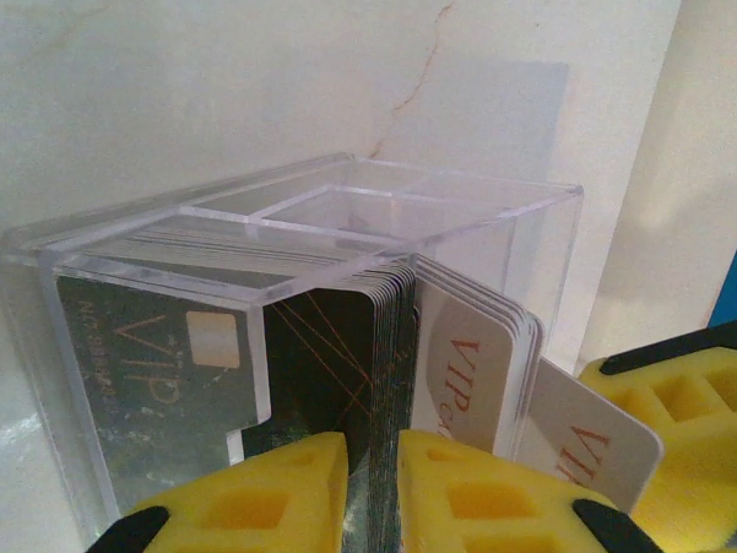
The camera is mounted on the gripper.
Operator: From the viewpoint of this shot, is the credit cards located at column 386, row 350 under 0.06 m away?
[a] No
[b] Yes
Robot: a
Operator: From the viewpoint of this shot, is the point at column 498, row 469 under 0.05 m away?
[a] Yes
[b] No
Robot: b
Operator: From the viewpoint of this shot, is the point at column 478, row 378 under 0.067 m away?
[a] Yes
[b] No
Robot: b
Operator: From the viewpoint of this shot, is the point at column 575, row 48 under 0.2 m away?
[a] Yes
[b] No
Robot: b
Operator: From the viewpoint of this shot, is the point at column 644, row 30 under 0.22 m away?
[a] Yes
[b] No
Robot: b
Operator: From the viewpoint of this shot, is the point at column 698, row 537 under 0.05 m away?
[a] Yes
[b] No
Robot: b
